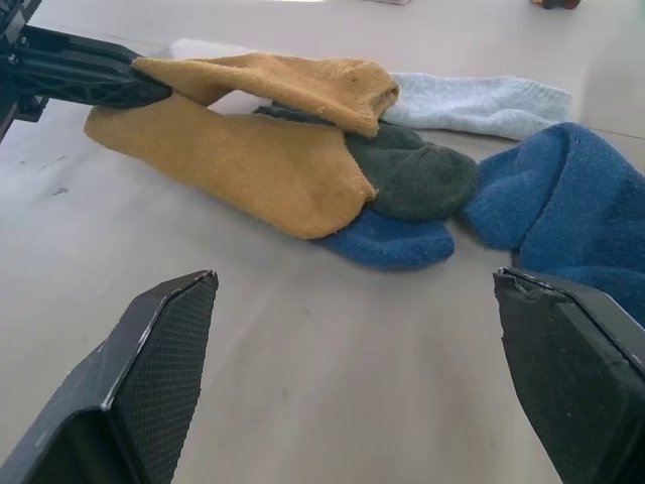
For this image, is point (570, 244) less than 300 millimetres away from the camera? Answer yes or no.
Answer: Yes.
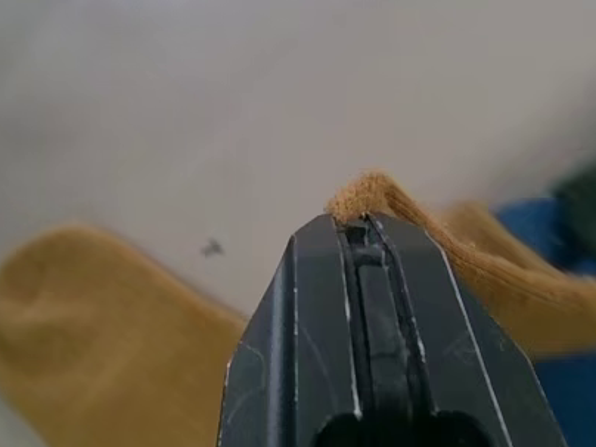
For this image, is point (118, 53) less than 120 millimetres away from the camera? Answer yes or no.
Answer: No.
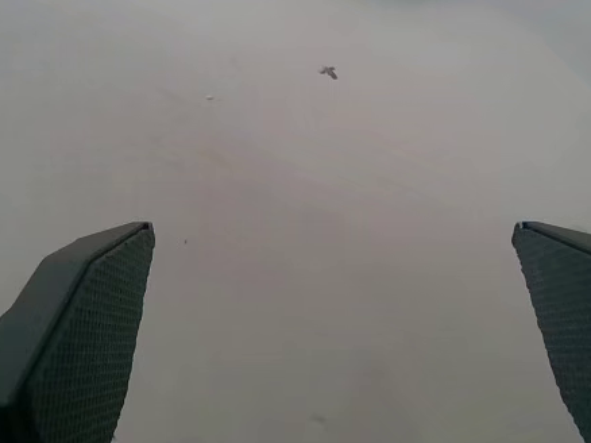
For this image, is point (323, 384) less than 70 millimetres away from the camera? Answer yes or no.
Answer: No.
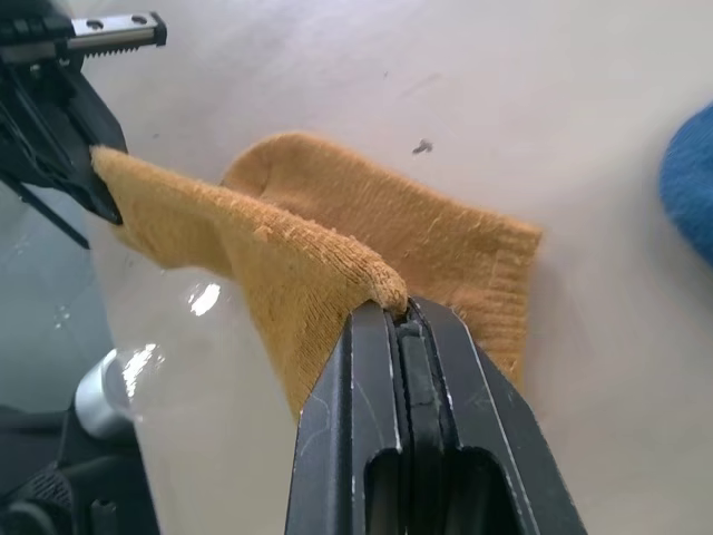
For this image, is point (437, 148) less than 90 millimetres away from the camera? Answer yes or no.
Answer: No.
